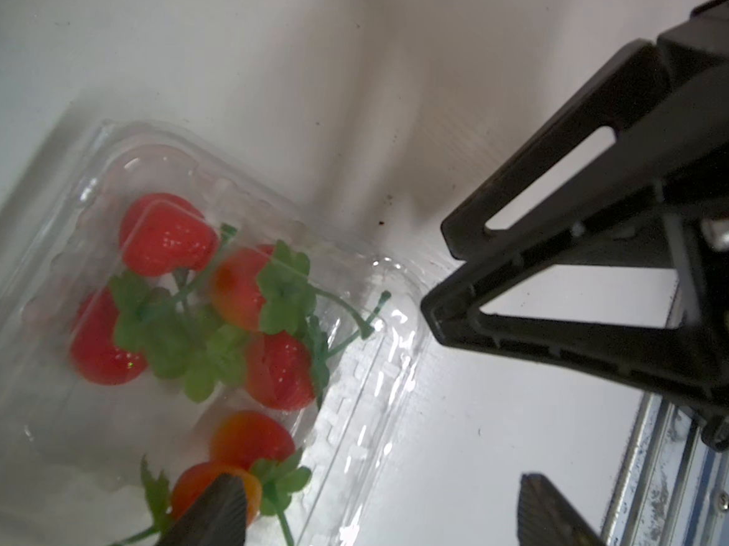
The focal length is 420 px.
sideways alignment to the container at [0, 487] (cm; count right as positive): -10
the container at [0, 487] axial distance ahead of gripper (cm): 1
